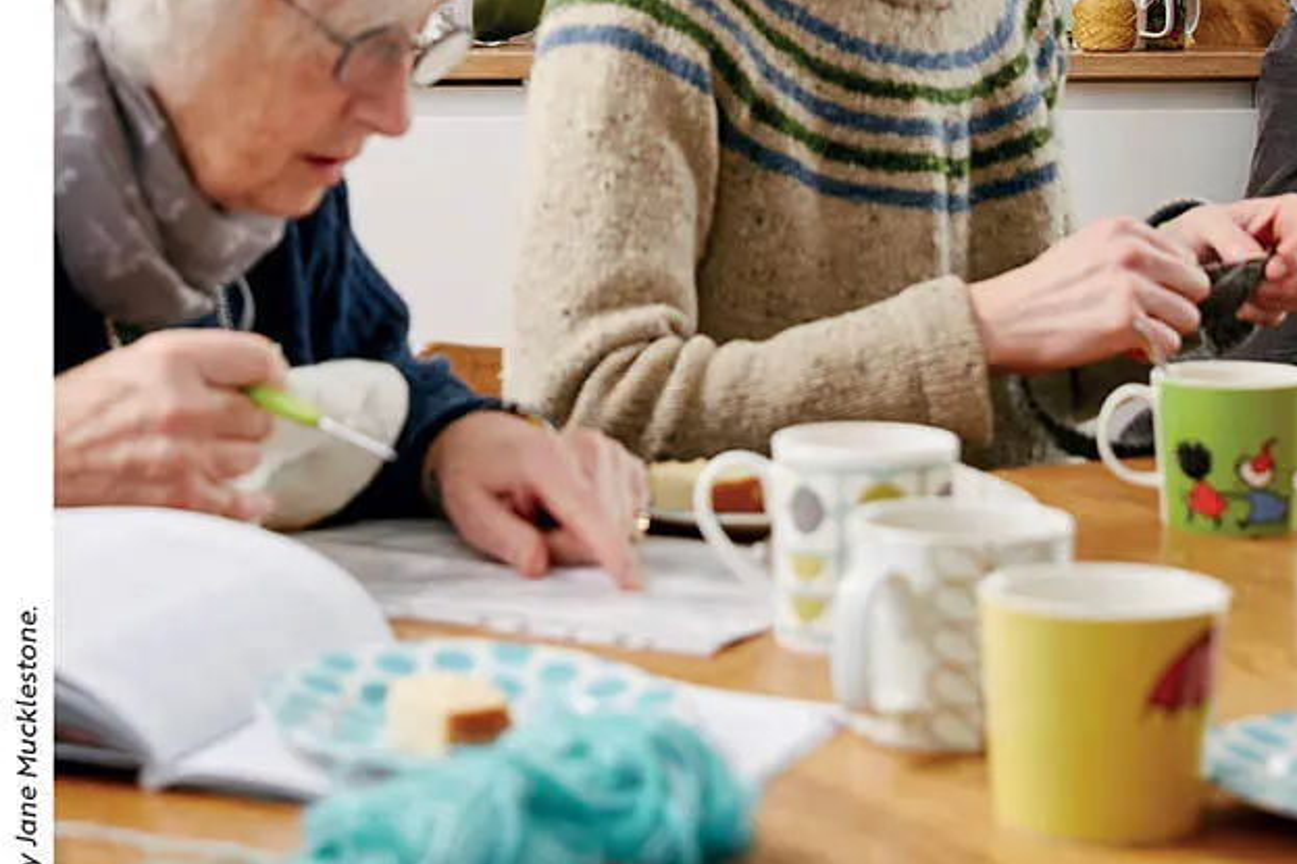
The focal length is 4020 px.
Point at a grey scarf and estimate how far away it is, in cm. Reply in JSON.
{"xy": [134, 196], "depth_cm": 187.3}
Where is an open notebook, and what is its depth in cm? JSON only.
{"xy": [236, 633], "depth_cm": 159.6}
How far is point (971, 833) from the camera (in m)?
1.499
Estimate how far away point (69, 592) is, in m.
1.578
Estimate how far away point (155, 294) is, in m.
1.914
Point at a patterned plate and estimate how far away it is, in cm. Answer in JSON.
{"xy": [509, 665], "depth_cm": 165.2}
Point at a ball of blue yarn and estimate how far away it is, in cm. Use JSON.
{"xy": [511, 831], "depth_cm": 138.7}
